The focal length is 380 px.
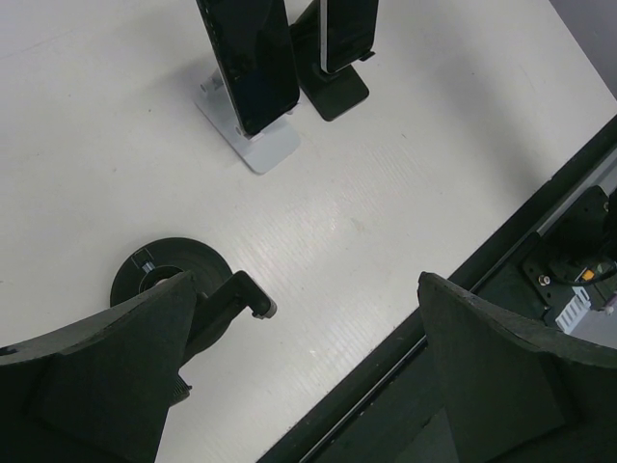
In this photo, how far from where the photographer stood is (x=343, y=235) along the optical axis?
421mm

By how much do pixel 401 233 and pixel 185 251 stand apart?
0.791 feet

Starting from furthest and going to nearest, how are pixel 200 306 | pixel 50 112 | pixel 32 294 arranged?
pixel 50 112 > pixel 32 294 > pixel 200 306

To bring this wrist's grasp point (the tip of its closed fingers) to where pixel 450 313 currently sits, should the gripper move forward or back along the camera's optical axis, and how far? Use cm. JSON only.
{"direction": "back", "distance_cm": 3.5}

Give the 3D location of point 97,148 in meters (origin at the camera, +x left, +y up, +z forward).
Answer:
(0.205, 0.086, 0.360)

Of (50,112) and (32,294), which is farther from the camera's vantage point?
(50,112)

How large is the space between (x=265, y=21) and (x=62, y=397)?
0.305 m

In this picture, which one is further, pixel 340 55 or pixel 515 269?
pixel 515 269

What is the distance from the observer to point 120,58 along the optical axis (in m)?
0.379

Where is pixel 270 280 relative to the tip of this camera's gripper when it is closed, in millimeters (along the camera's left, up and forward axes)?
(40, -27, 240)

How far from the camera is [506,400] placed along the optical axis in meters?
0.082

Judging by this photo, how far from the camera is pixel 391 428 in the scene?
39.8cm

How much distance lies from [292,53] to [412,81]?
0.211 m

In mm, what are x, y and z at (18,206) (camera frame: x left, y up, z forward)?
(260, 27, 333)

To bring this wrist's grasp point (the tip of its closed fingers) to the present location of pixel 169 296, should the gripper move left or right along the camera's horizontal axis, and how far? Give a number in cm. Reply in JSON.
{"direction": "left", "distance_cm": 4.4}

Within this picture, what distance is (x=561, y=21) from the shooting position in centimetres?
59.0

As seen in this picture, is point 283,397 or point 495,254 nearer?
point 283,397

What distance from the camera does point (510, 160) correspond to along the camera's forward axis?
512mm

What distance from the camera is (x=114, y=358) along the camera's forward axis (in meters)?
0.088

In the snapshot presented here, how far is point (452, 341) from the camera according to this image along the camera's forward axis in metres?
0.113

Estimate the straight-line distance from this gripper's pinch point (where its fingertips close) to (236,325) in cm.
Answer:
24.4

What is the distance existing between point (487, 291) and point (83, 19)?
0.536 meters

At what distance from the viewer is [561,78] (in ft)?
1.868

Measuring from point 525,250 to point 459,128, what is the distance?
0.181 meters

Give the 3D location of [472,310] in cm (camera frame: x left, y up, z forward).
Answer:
(-4.4, -2.0, 10.1)

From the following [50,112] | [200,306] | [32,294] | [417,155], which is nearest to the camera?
[200,306]

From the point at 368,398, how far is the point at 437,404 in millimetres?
81
